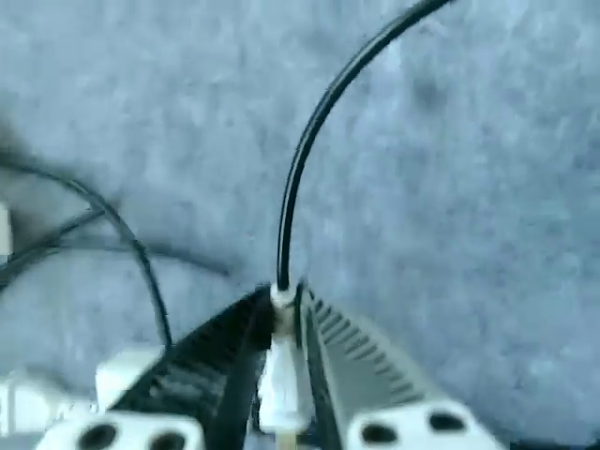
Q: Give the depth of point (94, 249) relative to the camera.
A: ~158 mm
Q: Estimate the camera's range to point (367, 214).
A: ~138 mm
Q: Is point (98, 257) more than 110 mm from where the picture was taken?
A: yes
